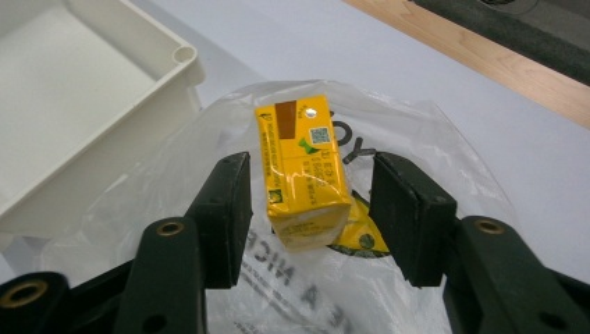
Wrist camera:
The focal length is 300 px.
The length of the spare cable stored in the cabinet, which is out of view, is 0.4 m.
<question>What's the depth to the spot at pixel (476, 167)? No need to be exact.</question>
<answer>202 mm</answer>
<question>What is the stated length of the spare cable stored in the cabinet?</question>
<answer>0.4 m</answer>
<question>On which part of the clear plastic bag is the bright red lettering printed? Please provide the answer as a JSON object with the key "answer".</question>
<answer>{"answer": "The lettering on the clear plastic bag is dark, not bright red."}</answer>
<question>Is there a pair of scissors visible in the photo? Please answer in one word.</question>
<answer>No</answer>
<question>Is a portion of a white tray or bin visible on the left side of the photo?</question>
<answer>Yes, part of a white tray or bin is visible on the left side.</answer>
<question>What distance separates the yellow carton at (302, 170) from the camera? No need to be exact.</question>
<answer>147 mm</answer>
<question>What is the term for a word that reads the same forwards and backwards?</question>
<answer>Such a word is called a palindrome.</answer>
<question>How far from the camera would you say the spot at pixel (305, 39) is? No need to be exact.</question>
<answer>332 mm</answer>
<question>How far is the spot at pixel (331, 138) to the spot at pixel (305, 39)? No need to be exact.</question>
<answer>217 mm</answer>
